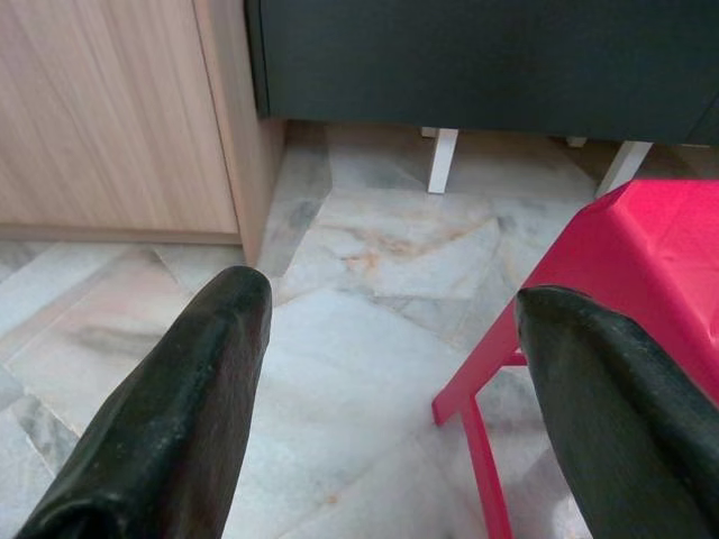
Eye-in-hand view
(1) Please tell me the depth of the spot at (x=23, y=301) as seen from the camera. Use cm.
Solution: It's roughly 76.7 cm from the lens.
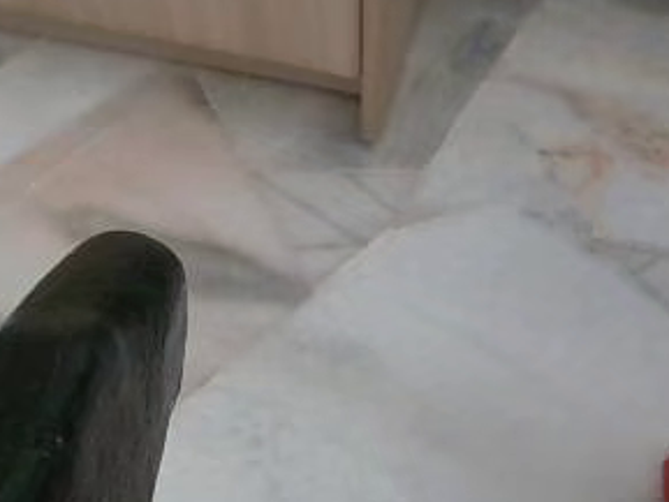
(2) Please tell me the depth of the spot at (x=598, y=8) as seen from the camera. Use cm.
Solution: It's roughly 102.0 cm from the lens.
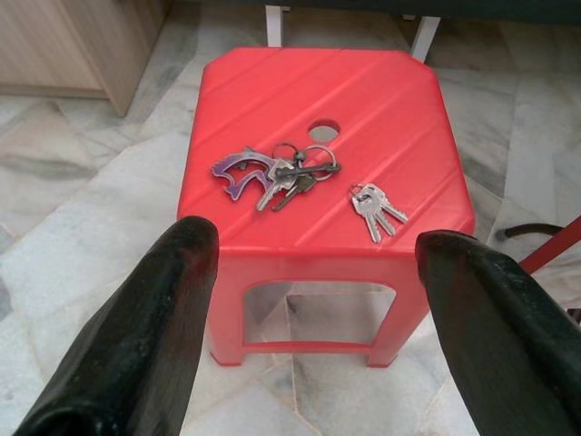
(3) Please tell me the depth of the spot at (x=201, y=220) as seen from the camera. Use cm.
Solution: It's roughly 9.9 cm from the lens.
